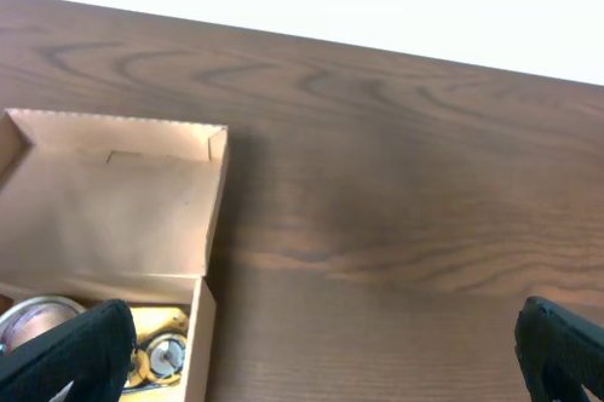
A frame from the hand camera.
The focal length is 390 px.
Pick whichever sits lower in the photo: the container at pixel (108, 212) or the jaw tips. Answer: The jaw tips.
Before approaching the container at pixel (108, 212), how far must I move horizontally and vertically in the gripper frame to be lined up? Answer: 0.183 meters to the left, then 0.087 meters down.
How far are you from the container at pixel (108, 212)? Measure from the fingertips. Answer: 0.298 meters.
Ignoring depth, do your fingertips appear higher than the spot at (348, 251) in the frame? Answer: No.
